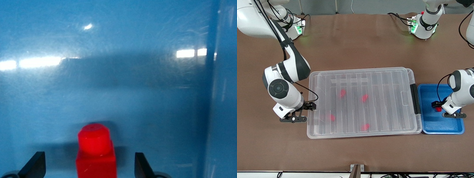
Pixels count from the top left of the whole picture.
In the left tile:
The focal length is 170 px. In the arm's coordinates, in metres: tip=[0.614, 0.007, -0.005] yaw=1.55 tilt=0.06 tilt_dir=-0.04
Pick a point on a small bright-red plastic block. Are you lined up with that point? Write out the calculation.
Small bright-red plastic block: at (96, 170)
Where the gripper would land: (89, 164)
Offset right in the picture ~ 0.009 m
Offset up in the picture ~ 0.013 m (measured parallel to the ground, though from here the point appears below the landing spot)
Picture right, in the arm's axes = (cos(yaw), sin(yaw)) = (cos(1.55), sin(1.55)) = (0.021, 1.000)
Picture up, in the arm's axes = (-sin(yaw), cos(yaw)) = (-1.000, 0.021)
Move = offset right * picture right + offset up * picture up = 0.009 * (0.021, 1.000) + 0.013 * (-1.000, 0.021) = (-0.013, 0.009) m
New position = tip + move = (0.614, 0.007) + (-0.013, 0.009) = (0.601, 0.016) m
Distance to move = sqrt((-0.013)**2 + 0.009**2) = 0.016 m
Lined up (within 0.02 m)? 0.016 < 0.02, so yes
